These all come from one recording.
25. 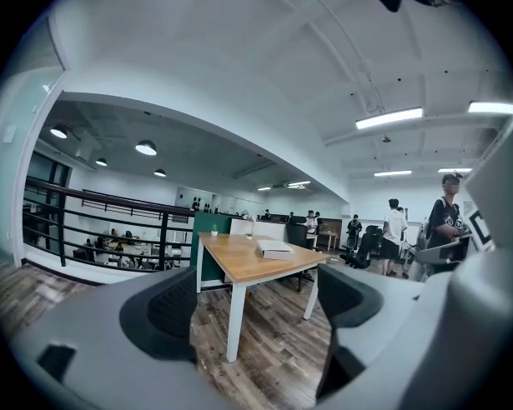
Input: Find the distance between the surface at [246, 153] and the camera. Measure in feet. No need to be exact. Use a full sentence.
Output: The camera sees the surface at [246, 153] at a depth of 16 feet.
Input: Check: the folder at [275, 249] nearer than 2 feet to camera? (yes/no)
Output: No.
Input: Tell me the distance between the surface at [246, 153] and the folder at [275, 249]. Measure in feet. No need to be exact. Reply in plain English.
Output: Straight-line distance, the surface at [246, 153] to the folder at [275, 249]: 15 feet.
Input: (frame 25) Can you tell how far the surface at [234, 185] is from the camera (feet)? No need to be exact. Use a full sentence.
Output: Seen from the camera, the surface at [234, 185] lies at a depth of 24 feet.
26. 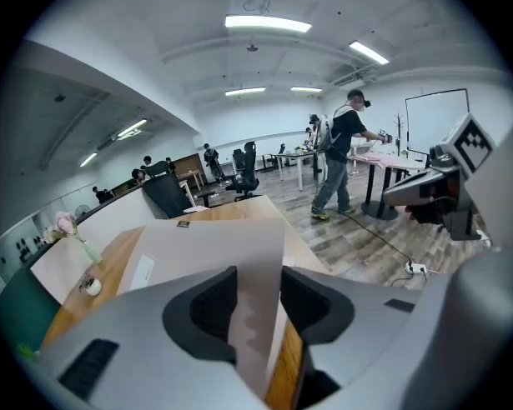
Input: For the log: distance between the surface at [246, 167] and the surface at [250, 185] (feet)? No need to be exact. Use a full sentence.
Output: The distance from the surface at [246, 167] to the surface at [250, 185] is 1 foot.
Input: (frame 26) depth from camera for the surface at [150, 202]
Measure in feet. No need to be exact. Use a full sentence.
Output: The camera sees the surface at [150, 202] at a depth of 3 feet.
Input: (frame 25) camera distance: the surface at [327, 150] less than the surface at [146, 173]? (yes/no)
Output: Yes.
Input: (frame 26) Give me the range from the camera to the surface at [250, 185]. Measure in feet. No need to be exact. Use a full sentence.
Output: The surface at [250, 185] sits 7 feet from the camera.
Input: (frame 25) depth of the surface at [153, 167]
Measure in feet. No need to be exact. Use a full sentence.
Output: The surface at [153, 167] is at a depth of 16 feet.
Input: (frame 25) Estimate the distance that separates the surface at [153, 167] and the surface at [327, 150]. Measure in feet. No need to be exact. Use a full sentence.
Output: Taking depth into account, the surface at [153, 167] and the surface at [327, 150] are 24 feet apart.
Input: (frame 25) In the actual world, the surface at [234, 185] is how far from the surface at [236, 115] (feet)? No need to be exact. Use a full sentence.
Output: The surface at [234, 185] and the surface at [236, 115] sit about 19 feet from each other.
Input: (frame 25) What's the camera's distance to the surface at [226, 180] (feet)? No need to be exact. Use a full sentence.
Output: The surface at [226, 180] appears at a camera distance of 23 feet.
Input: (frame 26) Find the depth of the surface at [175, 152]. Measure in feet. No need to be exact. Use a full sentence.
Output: Measured from the camera, the surface at [175, 152] is 14 feet away.
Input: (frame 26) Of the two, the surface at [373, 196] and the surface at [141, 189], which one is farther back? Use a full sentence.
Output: When the surface at [373, 196] and the surface at [141, 189] are compared by camera distance, the farther is the surface at [373, 196].
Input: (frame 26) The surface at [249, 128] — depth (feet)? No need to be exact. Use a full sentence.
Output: The camera is separated from the surface at [249, 128] by 15 feet.
